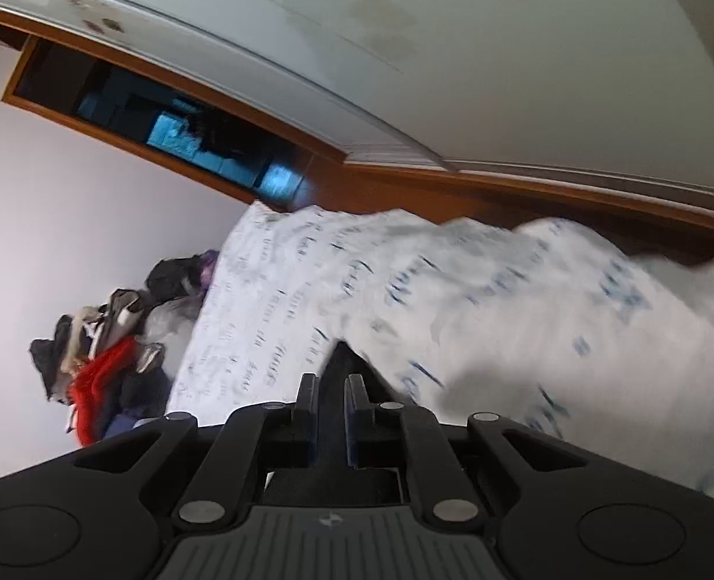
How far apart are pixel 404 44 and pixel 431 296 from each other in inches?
15.60

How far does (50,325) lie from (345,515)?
305.8 cm

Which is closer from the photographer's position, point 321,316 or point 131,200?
point 321,316

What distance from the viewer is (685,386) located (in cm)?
7.8

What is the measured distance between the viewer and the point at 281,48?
0.648 meters

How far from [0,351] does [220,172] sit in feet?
6.811

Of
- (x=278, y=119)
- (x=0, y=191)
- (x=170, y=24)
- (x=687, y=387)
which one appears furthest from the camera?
(x=0, y=191)

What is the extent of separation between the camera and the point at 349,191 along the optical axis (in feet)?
5.788

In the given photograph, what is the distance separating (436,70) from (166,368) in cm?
212.9

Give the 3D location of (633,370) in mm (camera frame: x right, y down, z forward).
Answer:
(71, 20, 93)

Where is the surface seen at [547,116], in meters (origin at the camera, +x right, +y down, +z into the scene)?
(0.227, -0.202, 0.444)

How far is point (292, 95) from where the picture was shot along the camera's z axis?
101.6 centimetres

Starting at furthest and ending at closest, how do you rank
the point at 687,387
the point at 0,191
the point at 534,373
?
the point at 0,191
the point at 534,373
the point at 687,387

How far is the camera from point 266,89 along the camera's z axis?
1084 mm

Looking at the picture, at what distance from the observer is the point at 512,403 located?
12.6 centimetres

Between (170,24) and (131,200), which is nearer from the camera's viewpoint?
(170,24)

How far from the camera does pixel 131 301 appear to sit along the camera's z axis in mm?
2345

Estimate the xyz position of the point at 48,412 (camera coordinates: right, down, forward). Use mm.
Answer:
(-2216, 900, 2446)

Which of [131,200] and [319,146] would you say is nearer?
[319,146]

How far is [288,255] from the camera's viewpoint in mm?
384

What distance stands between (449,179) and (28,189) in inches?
101.66

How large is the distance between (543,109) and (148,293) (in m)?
2.628

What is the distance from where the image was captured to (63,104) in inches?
85.76
